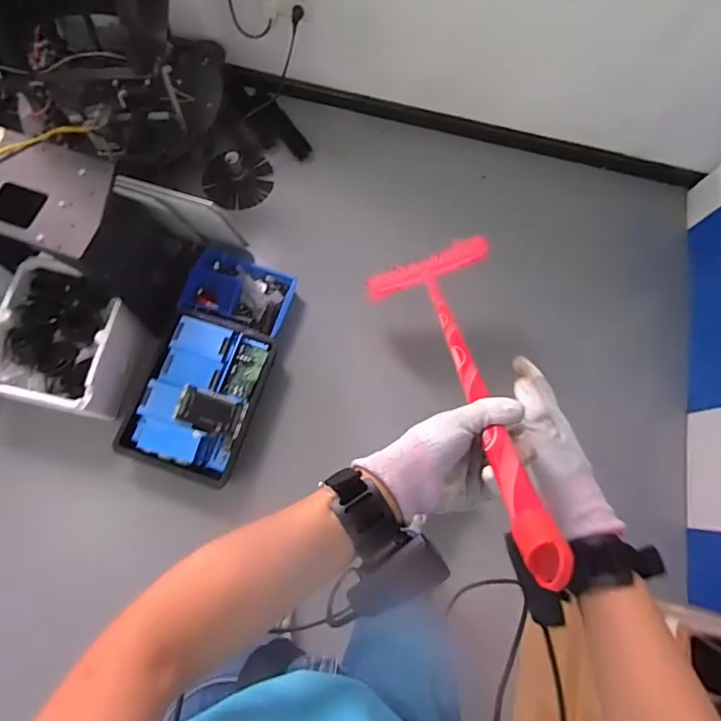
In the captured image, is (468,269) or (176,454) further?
(468,269)

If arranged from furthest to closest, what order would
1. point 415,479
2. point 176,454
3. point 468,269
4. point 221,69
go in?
point 468,269 > point 221,69 > point 176,454 > point 415,479

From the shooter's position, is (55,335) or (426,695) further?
(55,335)

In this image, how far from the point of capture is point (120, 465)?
61.97 inches

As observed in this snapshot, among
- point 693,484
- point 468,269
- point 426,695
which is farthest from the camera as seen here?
point 468,269

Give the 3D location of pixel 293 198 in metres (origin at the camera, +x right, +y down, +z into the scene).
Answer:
(-0.228, -0.552, 1.587)

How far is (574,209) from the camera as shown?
1761mm

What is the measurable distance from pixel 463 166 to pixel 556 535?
1732mm

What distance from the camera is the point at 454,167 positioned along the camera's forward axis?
1.777 metres

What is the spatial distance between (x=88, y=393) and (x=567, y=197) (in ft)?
5.463

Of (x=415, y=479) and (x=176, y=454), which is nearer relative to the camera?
(x=415, y=479)

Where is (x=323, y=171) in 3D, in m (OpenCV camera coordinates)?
(-0.132, -0.657, 1.613)

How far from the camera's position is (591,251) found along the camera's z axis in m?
1.781

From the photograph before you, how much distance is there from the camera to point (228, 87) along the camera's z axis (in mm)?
1498

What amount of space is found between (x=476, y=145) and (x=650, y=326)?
86.2 cm

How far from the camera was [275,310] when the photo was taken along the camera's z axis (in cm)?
133.9

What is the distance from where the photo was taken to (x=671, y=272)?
5.318ft

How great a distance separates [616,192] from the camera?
1.661 m

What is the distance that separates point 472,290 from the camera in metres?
2.028

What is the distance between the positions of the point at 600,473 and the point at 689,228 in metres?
0.868

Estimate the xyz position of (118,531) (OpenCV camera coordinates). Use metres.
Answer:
(-0.790, 0.546, 1.595)

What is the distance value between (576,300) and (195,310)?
137.0 centimetres

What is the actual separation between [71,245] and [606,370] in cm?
173.1
